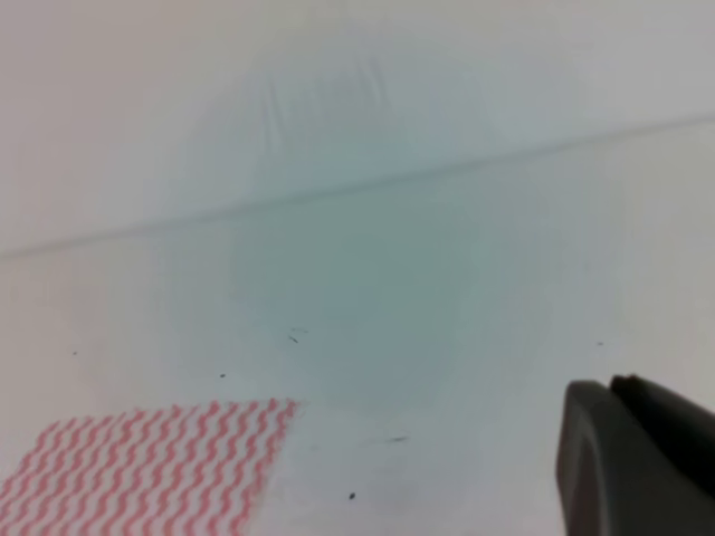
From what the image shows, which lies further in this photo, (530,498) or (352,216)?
(352,216)

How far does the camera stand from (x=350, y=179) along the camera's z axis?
62.5cm

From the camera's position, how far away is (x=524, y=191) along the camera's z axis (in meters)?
0.569

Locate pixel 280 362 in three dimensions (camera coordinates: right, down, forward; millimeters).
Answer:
(-42, 48, 438)

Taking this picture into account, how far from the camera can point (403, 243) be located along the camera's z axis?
536 mm

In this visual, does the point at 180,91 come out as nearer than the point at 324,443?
No

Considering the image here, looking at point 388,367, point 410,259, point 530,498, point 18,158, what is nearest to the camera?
point 530,498

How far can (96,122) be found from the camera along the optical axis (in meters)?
0.606

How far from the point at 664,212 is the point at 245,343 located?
317 millimetres

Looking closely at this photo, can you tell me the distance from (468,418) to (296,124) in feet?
1.116

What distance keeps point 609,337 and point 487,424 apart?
0.098m

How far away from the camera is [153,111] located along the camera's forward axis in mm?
599

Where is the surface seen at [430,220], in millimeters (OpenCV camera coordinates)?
(70, -56, 559)

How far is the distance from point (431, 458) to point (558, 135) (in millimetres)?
364

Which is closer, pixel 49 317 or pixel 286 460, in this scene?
pixel 286 460

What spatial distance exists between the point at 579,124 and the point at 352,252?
0.758 feet

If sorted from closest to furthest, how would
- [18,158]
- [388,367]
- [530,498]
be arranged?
[530,498], [388,367], [18,158]

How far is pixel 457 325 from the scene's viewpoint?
0.432 metres

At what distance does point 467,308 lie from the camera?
1.462ft

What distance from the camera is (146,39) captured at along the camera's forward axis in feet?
1.832

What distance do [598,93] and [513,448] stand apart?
1.187ft

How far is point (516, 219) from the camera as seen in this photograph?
533 millimetres

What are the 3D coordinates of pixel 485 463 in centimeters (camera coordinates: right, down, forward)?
(6.8, 8.5, 33.1)
